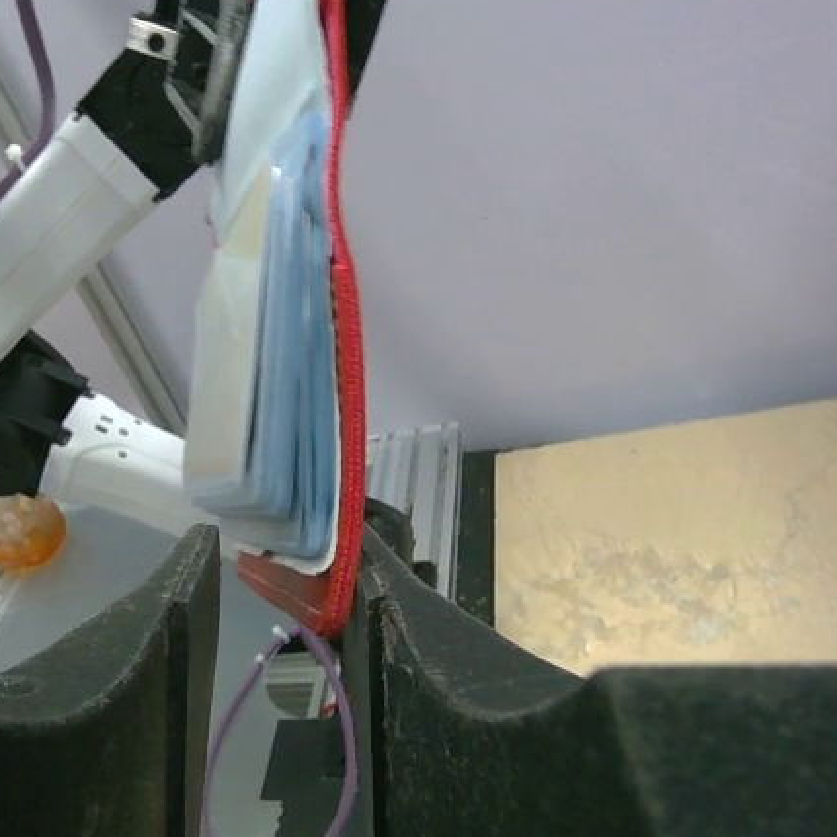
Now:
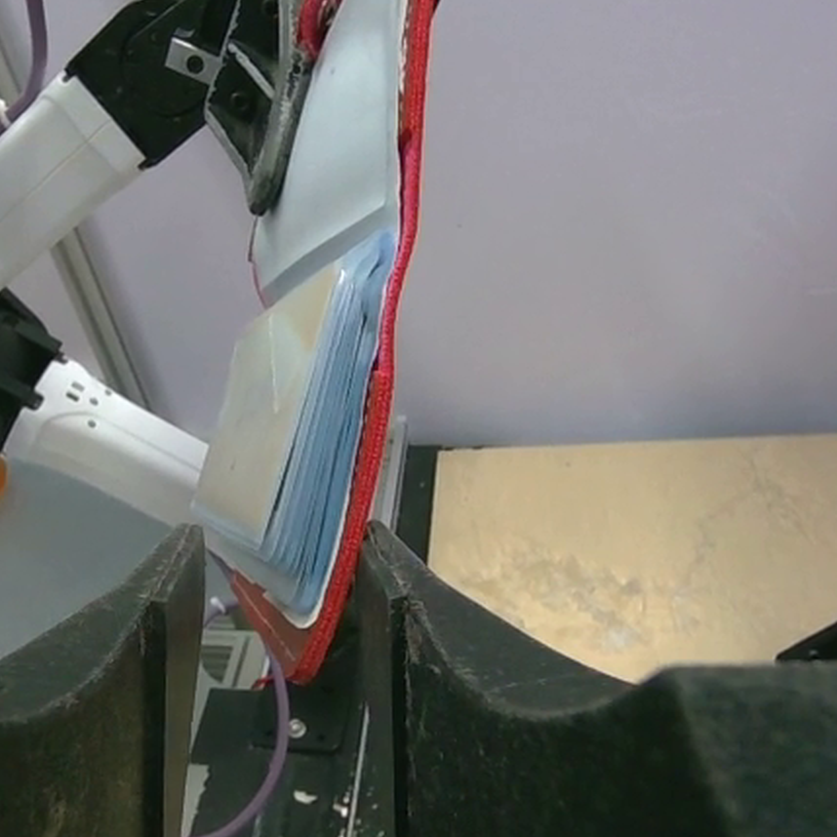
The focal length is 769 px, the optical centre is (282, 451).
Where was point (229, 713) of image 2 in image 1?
[299, 743]
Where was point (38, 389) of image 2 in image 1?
[66, 425]
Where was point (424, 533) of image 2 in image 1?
[487, 539]
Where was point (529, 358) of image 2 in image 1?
[578, 345]
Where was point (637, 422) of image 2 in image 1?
[705, 399]
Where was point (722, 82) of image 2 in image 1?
[743, 25]
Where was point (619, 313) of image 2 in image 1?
[667, 285]
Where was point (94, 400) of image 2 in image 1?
[124, 431]
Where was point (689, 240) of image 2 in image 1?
[732, 198]
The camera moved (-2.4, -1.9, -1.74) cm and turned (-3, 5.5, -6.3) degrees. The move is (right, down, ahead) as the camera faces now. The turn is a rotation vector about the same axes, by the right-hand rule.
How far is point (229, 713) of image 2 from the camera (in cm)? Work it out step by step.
Same point in image 1: (299, 743)
Lens distortion: small
Corrected for the turn = (299, 743) rotated by (3, -5.5, 6.3) degrees = (196, 695)
Parallax in x = 196 − 229 = -33 px
Pixels from centre = 196 − 282 = -86 px
Depth = (focal length × move right − pixels from centre × move ahead) ÷ parallax = (769 × (-2.4) − (-86) × (-1.74)) ÷ (-33) = (-1845.6 − 149.64) ÷ (-33) = -1995.24 ÷ (-33) = 60.5 cm
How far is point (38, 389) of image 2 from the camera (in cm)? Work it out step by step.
Same point in image 1: (66, 425)
Lens distortion: small
Corrected for the turn = (66, 425) rotated by (3, -5.5, 6.3) degrees = (-10, 355)
Parallax in x = -10 − 38 = -48 px
Pixels from centre = -10 − 282 = -292 px
Depth = (focal length × move right − pixels from centre × move ahead) ÷ parallax = (769 × (-2.4) − (-292) × (-1.74)) ÷ (-48) = (-1845.6 − 508.08) ÷ (-48) = -2353.68 ÷ (-48) = 49.0 cm
